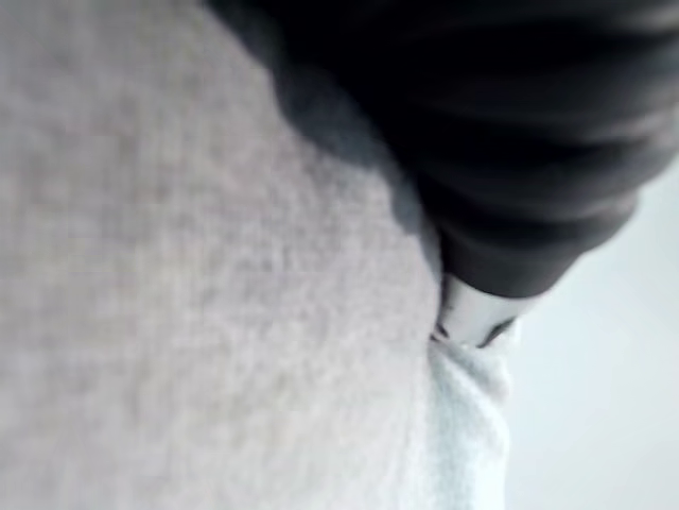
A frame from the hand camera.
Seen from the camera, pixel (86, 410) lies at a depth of 73 mm.
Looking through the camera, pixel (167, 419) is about 84 mm away.
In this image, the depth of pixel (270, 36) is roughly 76 mm.
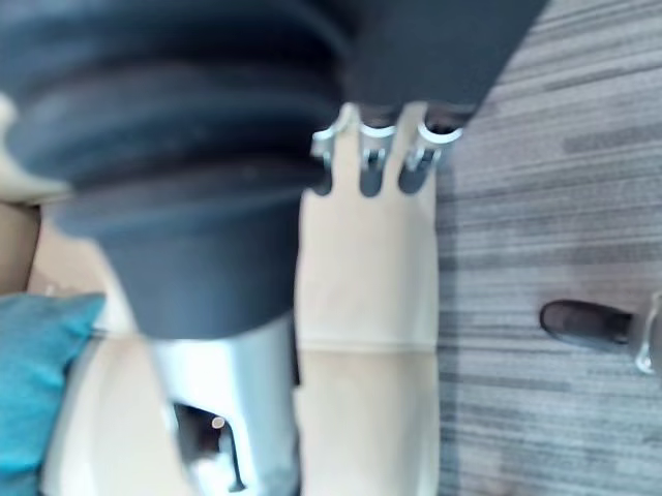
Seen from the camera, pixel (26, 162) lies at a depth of 50 mm.
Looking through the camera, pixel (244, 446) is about 62 mm away.
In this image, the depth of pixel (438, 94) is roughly 75 mm.
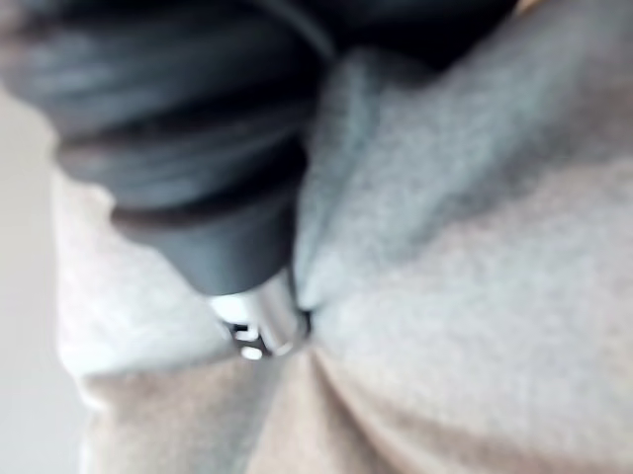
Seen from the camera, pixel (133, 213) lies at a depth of 63 mm.
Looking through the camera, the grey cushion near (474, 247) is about 67 mm away.
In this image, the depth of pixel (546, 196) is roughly 63 mm.
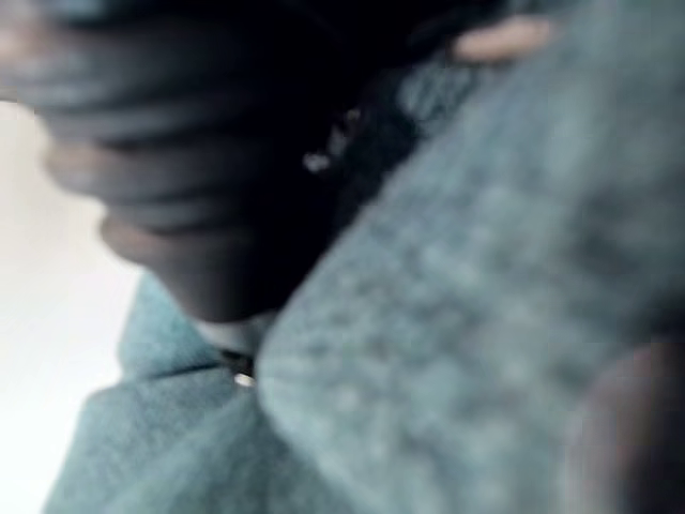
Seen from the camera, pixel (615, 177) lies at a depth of 39 mm.
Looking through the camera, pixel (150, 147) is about 59 mm away.
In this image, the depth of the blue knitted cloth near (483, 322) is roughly 49 mm.
